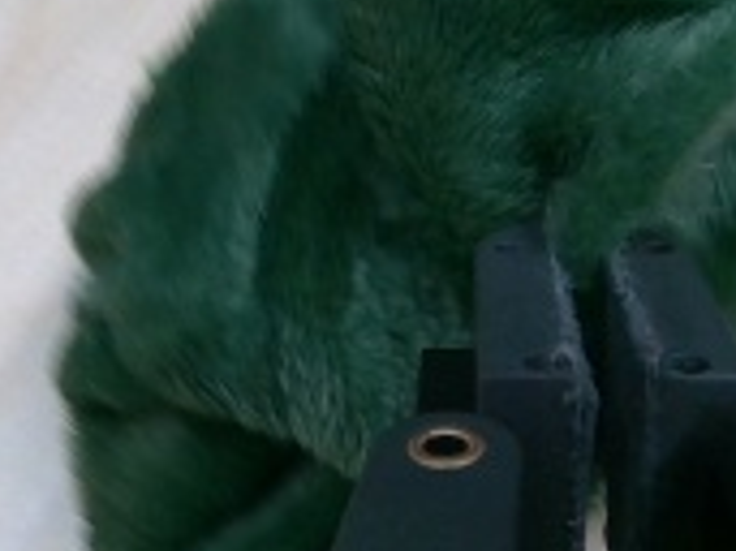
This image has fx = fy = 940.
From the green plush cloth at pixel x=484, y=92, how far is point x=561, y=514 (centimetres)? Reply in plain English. Best guess: 4.8 cm.
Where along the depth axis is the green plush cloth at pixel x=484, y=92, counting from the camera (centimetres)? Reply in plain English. Looks like 10.4 cm.
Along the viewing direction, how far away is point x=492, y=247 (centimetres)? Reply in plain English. About 10.0 cm.
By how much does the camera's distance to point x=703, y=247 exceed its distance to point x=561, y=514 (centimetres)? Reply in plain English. Point x=703, y=247 is farther by 4.1 cm.
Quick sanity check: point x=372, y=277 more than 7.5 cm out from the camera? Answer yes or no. yes
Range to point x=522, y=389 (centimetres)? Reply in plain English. 7.7 cm.
